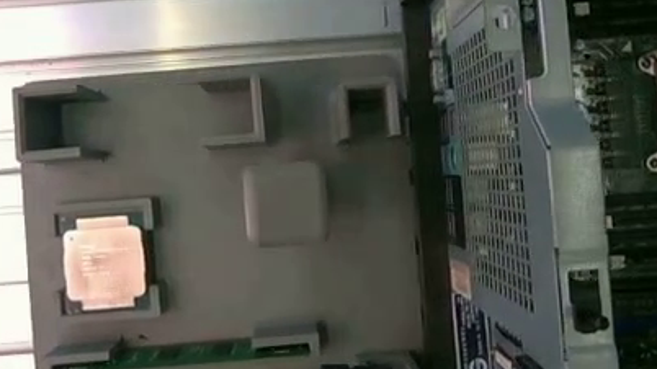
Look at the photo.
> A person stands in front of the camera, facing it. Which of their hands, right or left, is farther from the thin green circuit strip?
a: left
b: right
a
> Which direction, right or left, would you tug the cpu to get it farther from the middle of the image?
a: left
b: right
a
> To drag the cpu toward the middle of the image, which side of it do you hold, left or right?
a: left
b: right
b
